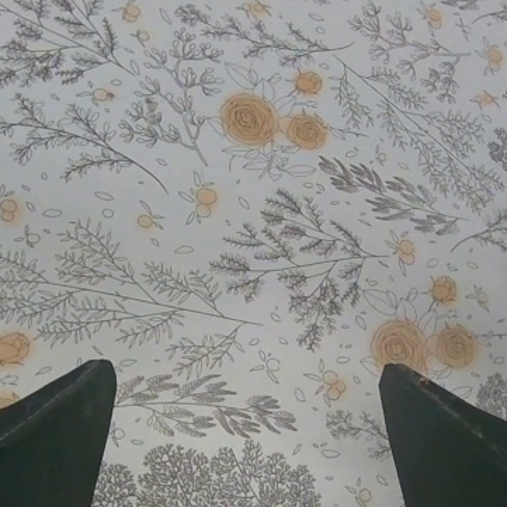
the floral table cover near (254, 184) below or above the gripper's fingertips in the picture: above
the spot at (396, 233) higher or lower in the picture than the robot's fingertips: higher
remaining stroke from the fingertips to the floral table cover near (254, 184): 210 millimetres
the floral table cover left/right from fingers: right by 2 millimetres
